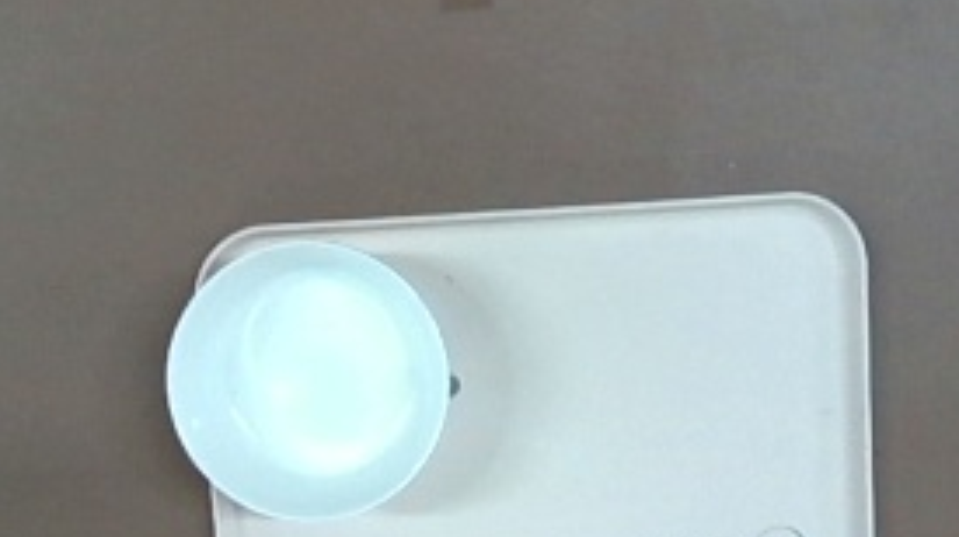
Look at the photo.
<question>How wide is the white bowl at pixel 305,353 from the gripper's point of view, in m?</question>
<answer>Best guess: 0.120 m.</answer>
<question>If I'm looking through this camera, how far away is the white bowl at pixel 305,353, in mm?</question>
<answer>It's 605 mm away.</answer>
